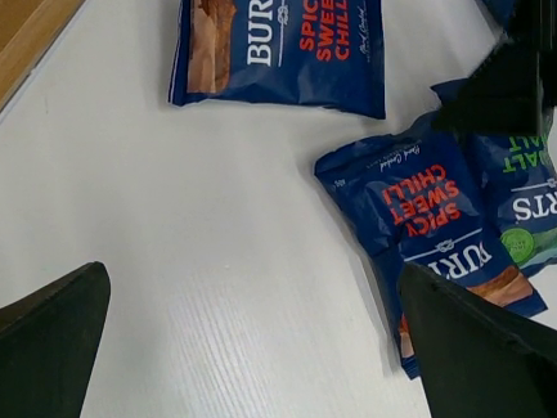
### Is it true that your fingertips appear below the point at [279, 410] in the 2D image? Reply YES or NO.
NO

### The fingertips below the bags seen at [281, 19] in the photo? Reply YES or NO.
YES

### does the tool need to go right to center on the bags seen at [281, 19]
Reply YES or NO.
YES

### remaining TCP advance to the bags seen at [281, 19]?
0.277 m

